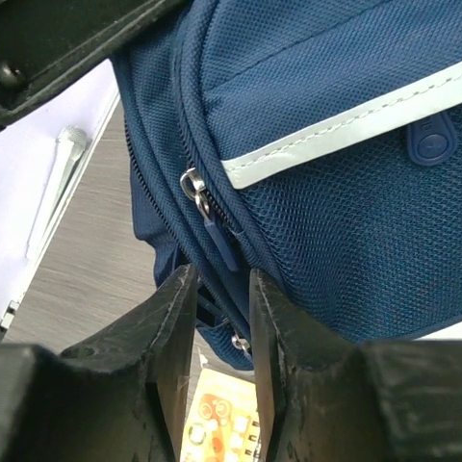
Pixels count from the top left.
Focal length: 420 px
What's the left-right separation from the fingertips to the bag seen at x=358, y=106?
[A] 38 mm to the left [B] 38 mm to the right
B
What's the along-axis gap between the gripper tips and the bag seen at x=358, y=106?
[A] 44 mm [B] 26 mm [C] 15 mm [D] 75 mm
C
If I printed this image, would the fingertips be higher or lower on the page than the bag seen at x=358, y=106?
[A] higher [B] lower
B
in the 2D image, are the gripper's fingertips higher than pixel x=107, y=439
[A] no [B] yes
B
